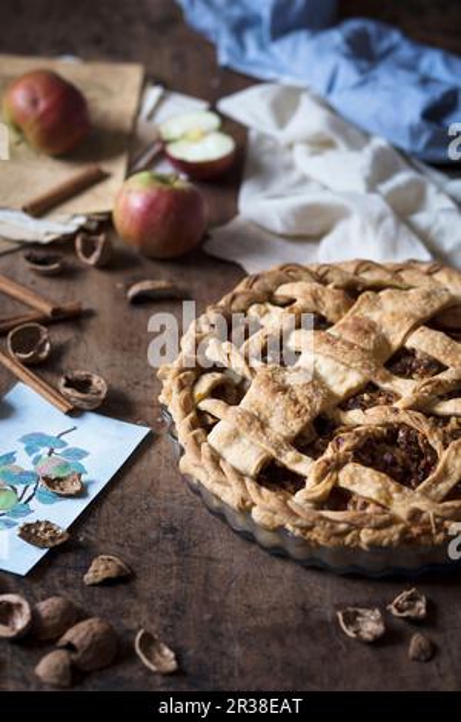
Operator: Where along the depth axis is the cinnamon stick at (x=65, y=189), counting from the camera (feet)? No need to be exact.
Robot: I'd say 4 ft.
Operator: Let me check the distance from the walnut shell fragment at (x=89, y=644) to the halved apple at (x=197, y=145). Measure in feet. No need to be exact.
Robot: Close to 2 ft.
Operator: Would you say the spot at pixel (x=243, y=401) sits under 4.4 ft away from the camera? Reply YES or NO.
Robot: YES
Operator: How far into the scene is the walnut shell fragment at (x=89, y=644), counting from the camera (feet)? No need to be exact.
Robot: Somewhere near 3 ft.
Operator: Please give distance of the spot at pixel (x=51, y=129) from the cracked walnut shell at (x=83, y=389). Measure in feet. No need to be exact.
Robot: roughly 1 ft
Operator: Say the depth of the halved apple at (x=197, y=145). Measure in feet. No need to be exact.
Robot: Roughly 4 ft.
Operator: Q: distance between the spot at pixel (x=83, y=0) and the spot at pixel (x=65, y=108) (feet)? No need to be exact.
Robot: Straight line: 1 ft.
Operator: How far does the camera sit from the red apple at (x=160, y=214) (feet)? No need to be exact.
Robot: Its depth is about 4 ft.
